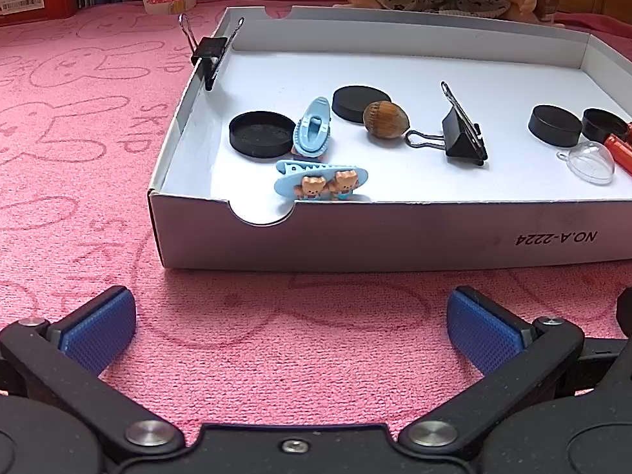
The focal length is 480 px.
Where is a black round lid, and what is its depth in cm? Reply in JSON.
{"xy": [256, 133], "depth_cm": 23.8}
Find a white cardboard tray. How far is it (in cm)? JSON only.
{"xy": [424, 209], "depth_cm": 15.2}
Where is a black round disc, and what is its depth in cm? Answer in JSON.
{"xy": [553, 124], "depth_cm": 25.1}
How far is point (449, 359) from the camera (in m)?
0.143
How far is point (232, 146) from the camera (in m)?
0.235
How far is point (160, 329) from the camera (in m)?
0.152
